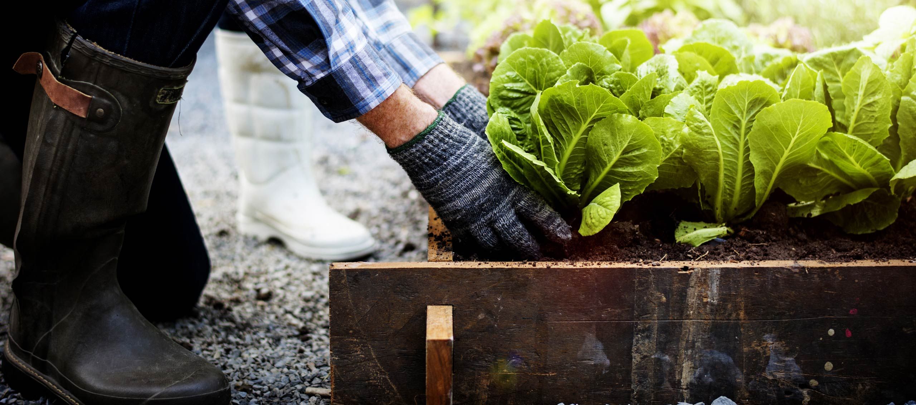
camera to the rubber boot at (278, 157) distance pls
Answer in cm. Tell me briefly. Along the camera's viewing axis, the rubber boot at (278, 157) is 136 centimetres out.
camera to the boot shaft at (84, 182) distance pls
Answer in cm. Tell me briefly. Along the camera's viewing axis, the boot shaft at (84, 182) is 77 centimetres out.
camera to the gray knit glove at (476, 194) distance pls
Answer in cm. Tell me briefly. Along the camera's viewing axis, the gray knit glove at (476, 194) is 80 centimetres out.
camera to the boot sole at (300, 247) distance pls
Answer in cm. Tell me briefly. Along the camera's viewing axis, the boot sole at (300, 247) is 134 centimetres out.
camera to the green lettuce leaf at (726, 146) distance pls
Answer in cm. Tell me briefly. Along the camera's viewing axis, the green lettuce leaf at (726, 146) is 84 centimetres out.
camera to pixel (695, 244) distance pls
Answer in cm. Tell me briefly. Along the camera's viewing axis, pixel (695, 244) is 84 centimetres out.
